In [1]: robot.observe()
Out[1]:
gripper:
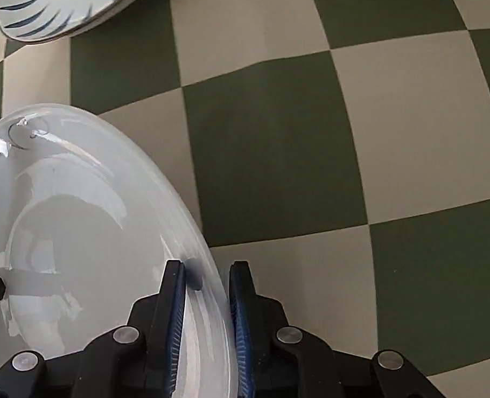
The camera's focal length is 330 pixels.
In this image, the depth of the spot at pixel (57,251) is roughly 15.1 cm.
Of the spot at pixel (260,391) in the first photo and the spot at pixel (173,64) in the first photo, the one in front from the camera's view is the spot at pixel (260,391) in the first photo.
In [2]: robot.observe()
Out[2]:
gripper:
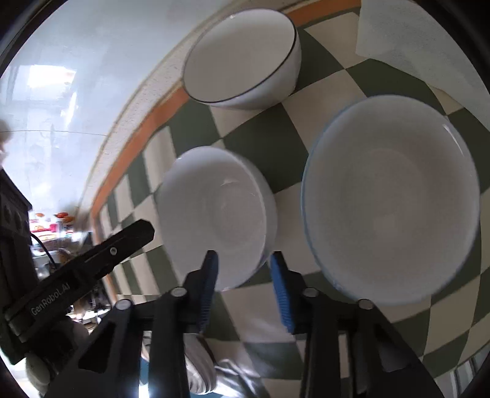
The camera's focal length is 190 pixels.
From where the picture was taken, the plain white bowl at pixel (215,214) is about 18.8 cm away.
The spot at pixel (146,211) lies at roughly 25.8 cm from the camera.
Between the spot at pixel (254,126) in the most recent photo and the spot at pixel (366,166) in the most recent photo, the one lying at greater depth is the spot at pixel (254,126) in the most recent photo.
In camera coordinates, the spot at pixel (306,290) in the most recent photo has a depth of 7.7 cm.
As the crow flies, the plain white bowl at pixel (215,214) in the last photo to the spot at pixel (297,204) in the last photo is 8.2 cm.
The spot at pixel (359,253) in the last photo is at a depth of 12.4 cm.
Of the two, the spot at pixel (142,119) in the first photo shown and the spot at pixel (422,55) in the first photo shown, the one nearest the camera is the spot at pixel (422,55) in the first photo shown.
